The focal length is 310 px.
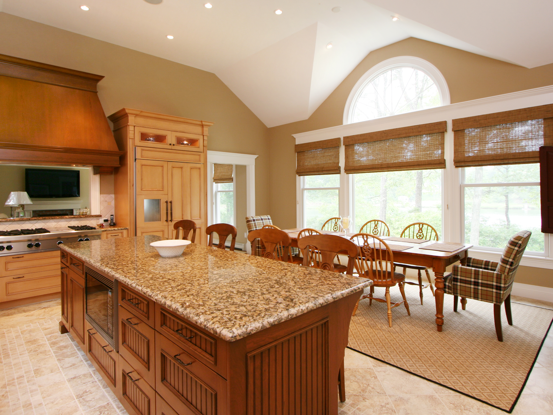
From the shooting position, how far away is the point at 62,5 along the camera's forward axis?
370cm

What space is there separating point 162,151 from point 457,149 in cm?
427

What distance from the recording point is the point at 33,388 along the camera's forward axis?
7.01ft

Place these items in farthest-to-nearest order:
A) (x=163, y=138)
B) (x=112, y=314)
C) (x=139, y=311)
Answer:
(x=163, y=138)
(x=112, y=314)
(x=139, y=311)

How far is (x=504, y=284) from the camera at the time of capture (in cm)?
274

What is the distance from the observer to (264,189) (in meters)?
6.93

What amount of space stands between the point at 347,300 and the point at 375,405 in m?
1.04

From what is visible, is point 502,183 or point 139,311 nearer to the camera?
point 139,311

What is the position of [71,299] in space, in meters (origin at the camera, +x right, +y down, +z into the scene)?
(-1.71, 0.76, 2.54)

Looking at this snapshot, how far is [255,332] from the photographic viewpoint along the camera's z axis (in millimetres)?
984

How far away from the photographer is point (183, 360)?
1202 mm

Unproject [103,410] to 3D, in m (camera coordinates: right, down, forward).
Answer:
(-1.09, 1.27, 1.94)

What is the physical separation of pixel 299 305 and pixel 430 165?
13.8 feet

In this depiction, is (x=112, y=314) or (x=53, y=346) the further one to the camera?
(x=53, y=346)

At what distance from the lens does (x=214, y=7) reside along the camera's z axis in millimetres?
3898

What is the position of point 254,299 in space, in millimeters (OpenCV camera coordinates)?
(-86, 360, 1211)

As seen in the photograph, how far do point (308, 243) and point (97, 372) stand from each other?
1875 millimetres

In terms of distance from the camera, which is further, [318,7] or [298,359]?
[318,7]

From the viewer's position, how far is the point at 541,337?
2859 mm

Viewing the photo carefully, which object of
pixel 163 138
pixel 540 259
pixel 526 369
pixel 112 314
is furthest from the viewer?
pixel 163 138

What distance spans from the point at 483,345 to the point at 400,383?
3.51 ft

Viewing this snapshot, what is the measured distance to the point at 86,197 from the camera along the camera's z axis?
14.8 feet

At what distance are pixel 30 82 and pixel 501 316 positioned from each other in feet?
20.3
